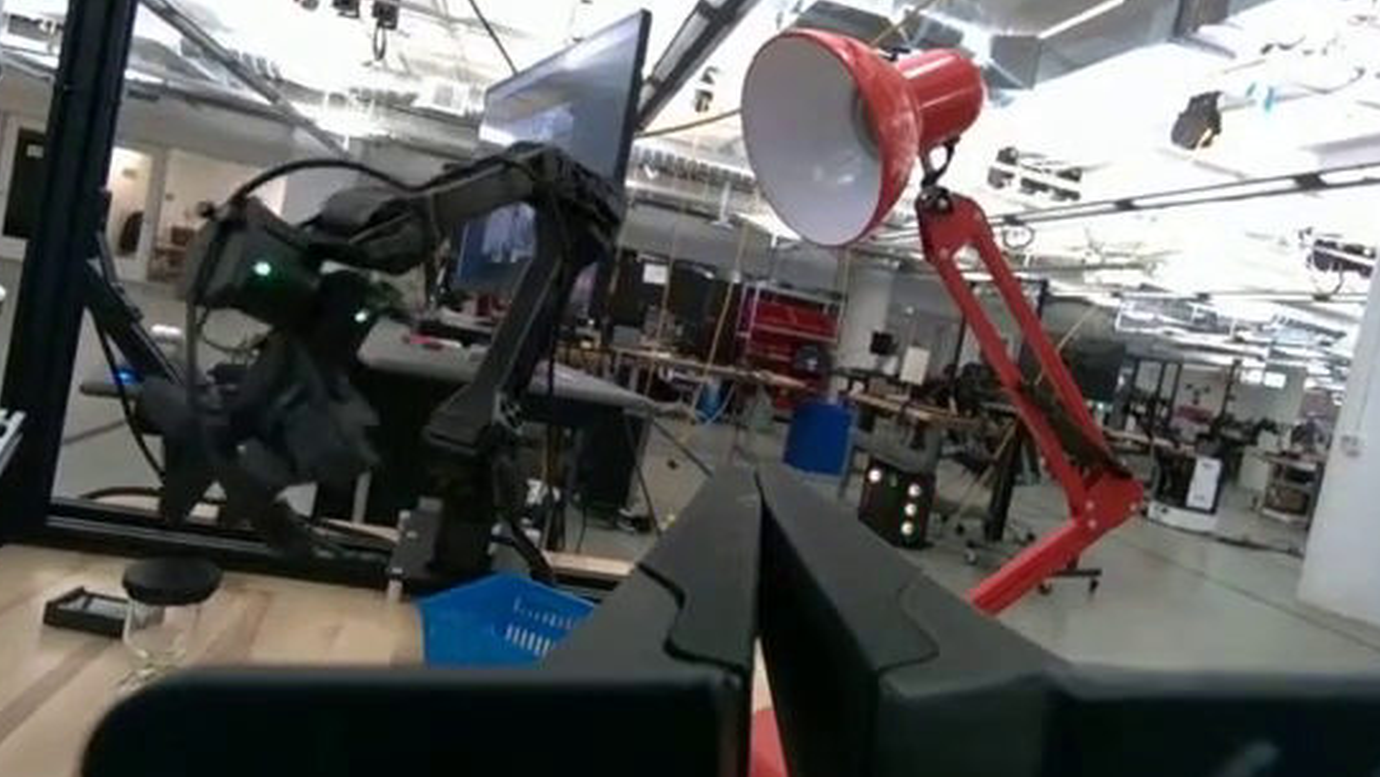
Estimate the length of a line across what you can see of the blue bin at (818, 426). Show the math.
True span ≈ 38.9 cm
Edge pixels: (788, 431), (848, 443)
Apparent span = √((848 - 788)² + (443 - 431)²) = 61 px
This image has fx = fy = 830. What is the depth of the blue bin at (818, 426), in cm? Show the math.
Depth = focal length · true span / apparent span = 830 · 38.9 / 61 = 529.3 cm
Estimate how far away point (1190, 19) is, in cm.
328.5
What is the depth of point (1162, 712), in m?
0.035
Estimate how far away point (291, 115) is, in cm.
440.9
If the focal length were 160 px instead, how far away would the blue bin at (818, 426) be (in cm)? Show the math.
Depth = focal length · true span / apparent span = 160 · 38.9 / 61 = 102.0 cm
